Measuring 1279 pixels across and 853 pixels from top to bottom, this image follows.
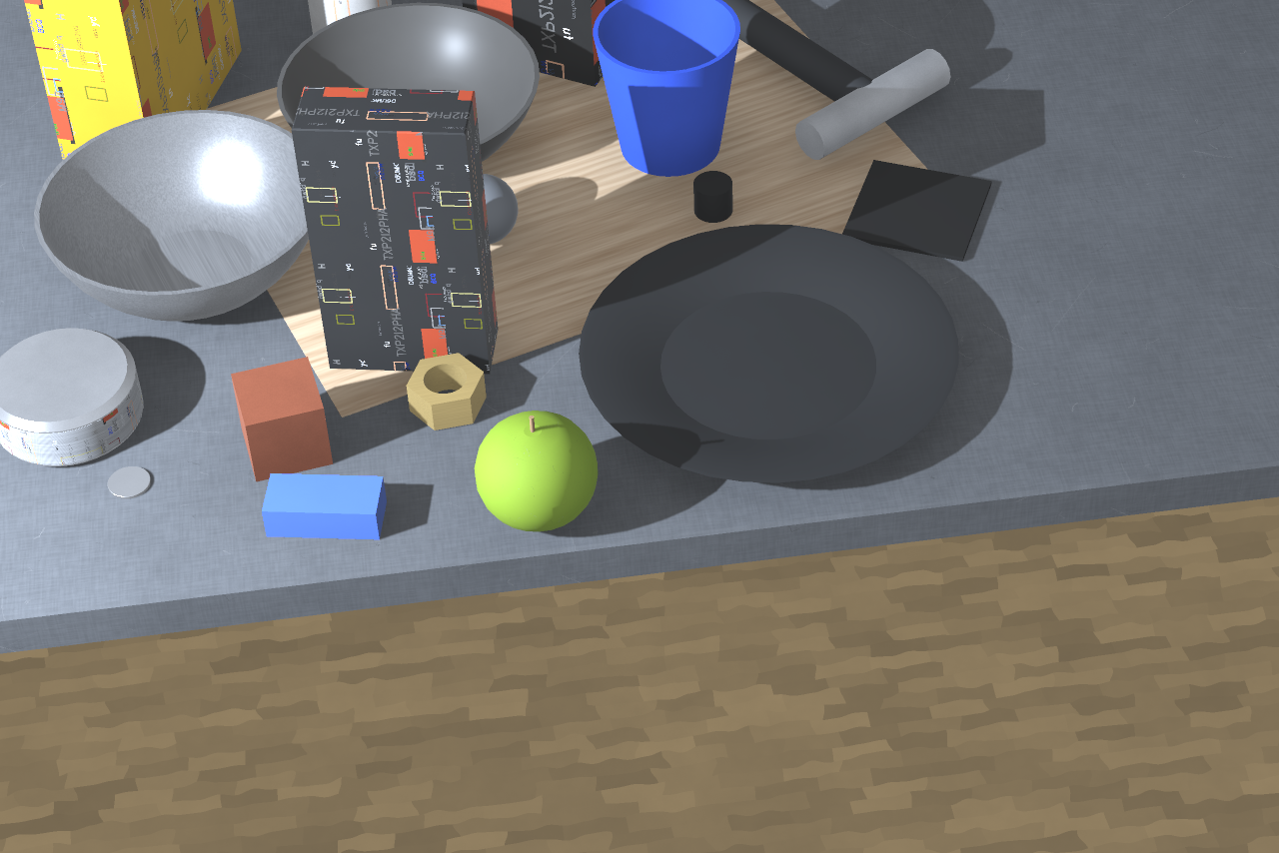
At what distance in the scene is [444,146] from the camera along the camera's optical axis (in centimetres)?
140.9

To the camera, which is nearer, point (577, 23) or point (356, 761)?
point (577, 23)

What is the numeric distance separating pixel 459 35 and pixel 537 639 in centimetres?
81.3

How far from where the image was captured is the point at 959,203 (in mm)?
1615

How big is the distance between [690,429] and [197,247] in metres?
0.34

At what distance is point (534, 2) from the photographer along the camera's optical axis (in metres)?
1.69

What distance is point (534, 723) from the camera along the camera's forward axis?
231.5 centimetres

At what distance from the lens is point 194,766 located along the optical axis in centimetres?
229.4

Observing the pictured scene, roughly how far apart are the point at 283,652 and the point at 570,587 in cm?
26.7

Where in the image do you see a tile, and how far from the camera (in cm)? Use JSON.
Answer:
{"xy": [917, 210], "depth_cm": 161.2}

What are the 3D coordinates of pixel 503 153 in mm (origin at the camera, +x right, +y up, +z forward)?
(-86, 173, 1671)

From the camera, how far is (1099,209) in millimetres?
1612

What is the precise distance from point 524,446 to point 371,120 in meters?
0.19

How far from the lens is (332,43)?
5.548ft

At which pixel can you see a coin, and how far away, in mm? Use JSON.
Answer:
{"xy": [129, 482], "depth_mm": 1471}

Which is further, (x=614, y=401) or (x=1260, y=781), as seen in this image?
(x=1260, y=781)

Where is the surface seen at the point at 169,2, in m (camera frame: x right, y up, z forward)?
(-0.290, 0.261, 1.628)

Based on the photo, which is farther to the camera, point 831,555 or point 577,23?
point 831,555

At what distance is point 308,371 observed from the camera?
1470 mm
